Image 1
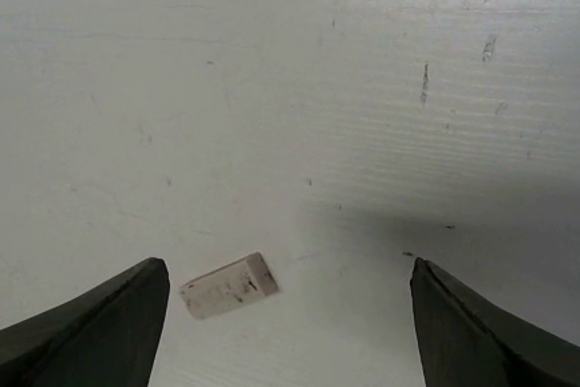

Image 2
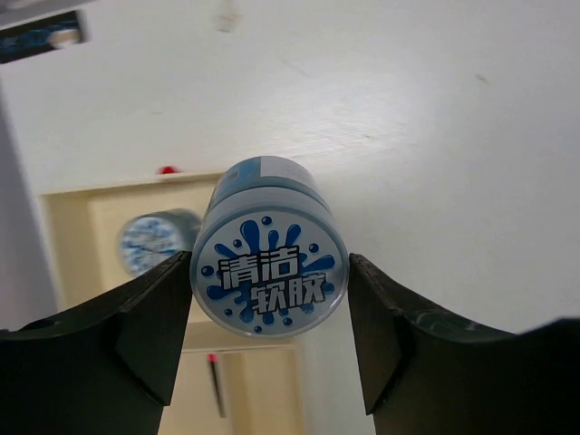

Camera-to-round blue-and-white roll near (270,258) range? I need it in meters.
0.139 metres

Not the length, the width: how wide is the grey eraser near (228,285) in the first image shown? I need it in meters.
0.021 metres

